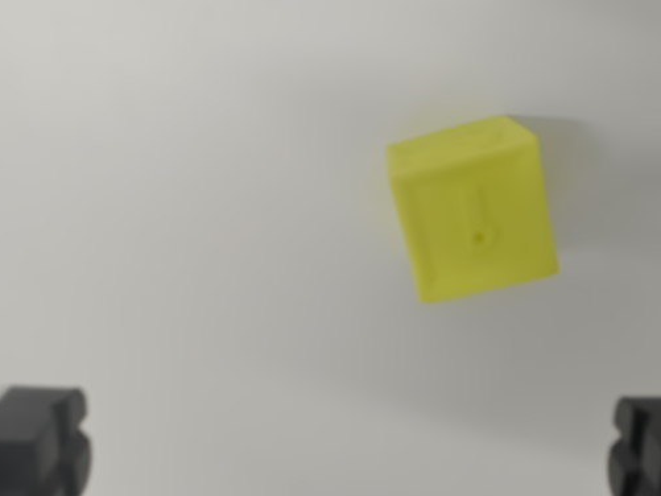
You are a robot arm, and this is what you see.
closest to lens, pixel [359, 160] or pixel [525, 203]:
pixel [525, 203]
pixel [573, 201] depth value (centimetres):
29
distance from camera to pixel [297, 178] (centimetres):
30
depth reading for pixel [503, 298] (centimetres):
31
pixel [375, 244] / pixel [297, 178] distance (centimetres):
5
